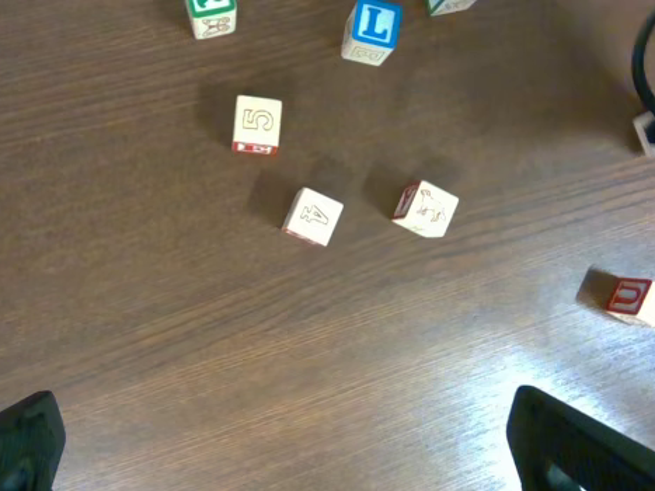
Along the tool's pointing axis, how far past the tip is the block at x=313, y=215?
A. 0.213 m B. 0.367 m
A.
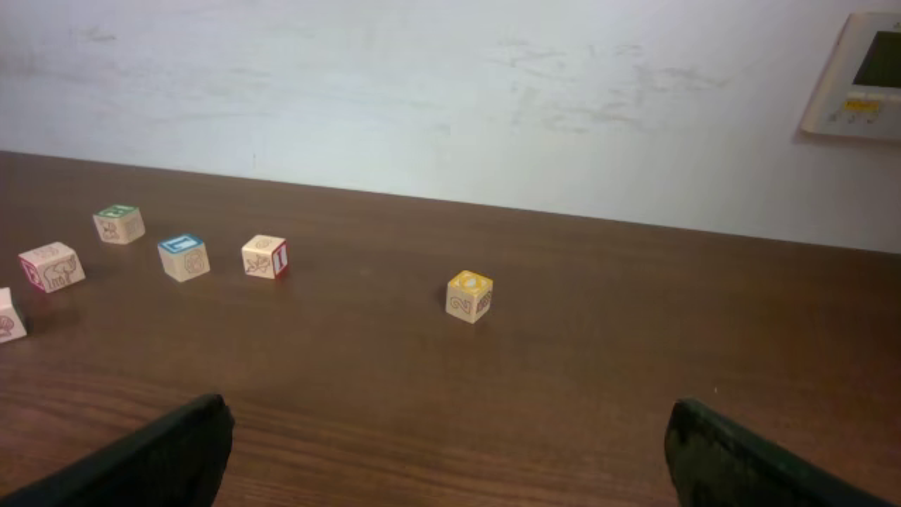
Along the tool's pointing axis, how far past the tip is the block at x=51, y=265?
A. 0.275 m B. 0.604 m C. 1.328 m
A.
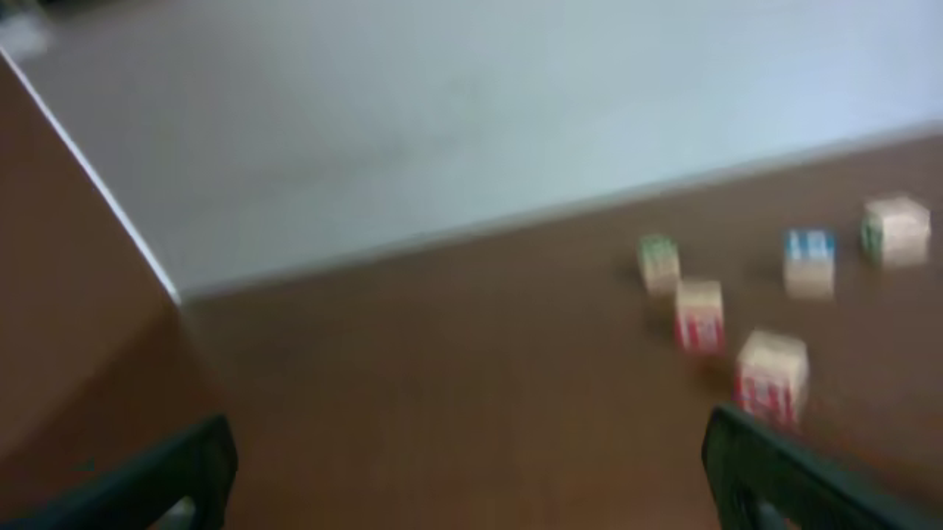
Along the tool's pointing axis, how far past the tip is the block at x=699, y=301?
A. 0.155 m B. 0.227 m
B.
